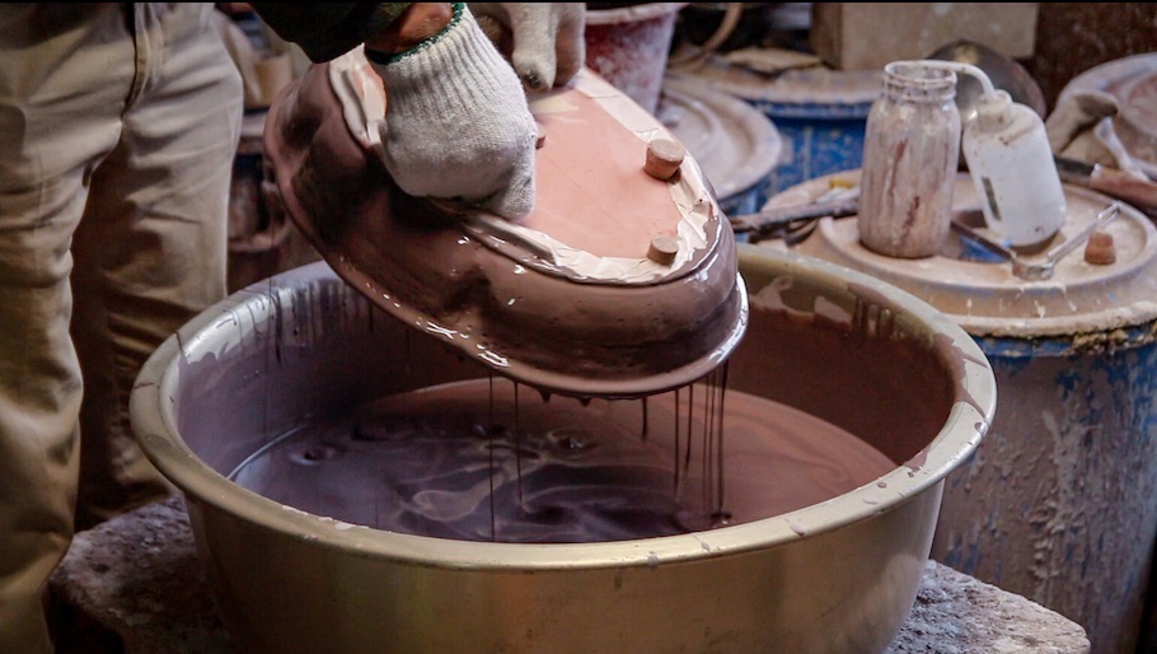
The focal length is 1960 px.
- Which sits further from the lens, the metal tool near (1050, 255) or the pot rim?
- the metal tool
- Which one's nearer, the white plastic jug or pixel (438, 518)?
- pixel (438, 518)
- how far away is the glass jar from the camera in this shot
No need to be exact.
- 1.7 meters
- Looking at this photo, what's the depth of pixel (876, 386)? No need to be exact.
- 1.5 meters
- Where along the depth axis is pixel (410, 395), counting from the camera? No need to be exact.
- 1.6 meters
